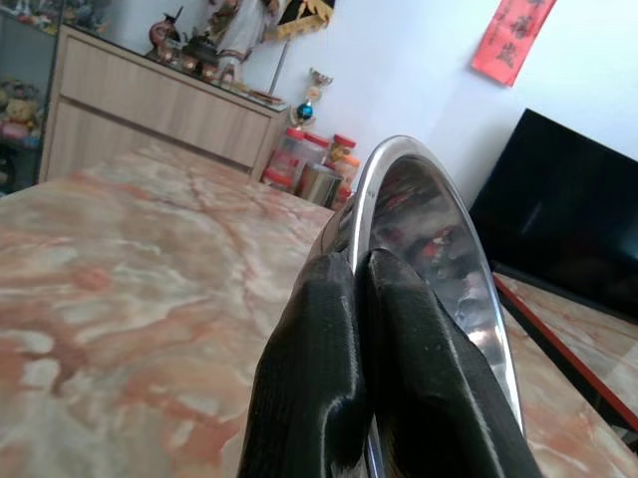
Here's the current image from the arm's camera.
**Question:** More than 30 inches between the camera and the spot at column 135, row 377?
Options: Yes | No
**Answer:** No

**Question:** Estimate the distance between the camera and the spot at column 247, row 119.
Options: 27 inches | 41 inches
**Answer:** 41 inches

**Question:** Please give distance of the spot at column 84, row 421 from the spot at column 247, row 119.
Options: 18 inches | 35 inches | 5 inches | 9 inches
**Answer:** 35 inches

